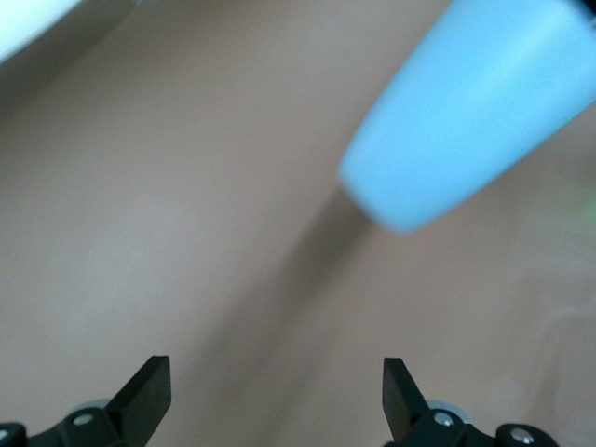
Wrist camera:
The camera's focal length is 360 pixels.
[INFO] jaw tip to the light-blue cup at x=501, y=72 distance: 22.0 centimeters.
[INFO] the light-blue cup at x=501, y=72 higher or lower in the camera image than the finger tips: Higher.
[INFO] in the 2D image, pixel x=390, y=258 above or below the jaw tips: Above.
